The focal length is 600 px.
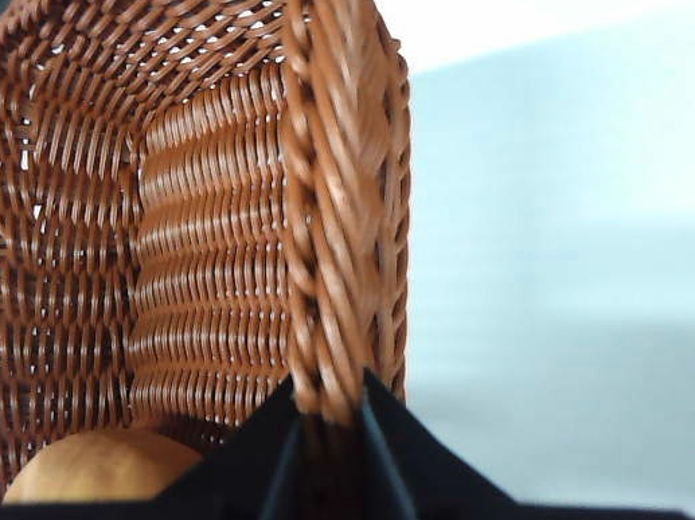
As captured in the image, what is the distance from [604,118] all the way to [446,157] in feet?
0.26

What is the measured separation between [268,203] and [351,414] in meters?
0.11

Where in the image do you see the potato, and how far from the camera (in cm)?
[93, 465], 18.4 cm

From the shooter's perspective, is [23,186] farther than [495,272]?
No

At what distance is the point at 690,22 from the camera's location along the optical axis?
11.67 inches

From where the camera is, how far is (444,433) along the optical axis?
0.28 m

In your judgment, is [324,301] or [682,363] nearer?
[324,301]

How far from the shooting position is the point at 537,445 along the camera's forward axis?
0.26 metres

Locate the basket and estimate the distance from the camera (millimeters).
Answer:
[200, 218], 230 millimeters

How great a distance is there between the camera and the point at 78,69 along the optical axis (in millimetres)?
237

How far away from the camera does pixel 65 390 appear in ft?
0.78

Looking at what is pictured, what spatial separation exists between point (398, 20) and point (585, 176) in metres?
0.17

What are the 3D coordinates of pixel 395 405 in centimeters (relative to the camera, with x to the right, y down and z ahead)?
(0.9, 2.7, 11.2)

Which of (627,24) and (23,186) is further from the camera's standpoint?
(627,24)

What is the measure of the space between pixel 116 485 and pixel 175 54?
15.2 centimetres

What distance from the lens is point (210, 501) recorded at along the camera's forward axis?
0.06 meters

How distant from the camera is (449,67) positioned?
357 mm

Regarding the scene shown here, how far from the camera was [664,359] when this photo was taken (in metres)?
0.25

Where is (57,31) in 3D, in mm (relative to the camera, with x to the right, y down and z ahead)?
(-107, -84, 222)
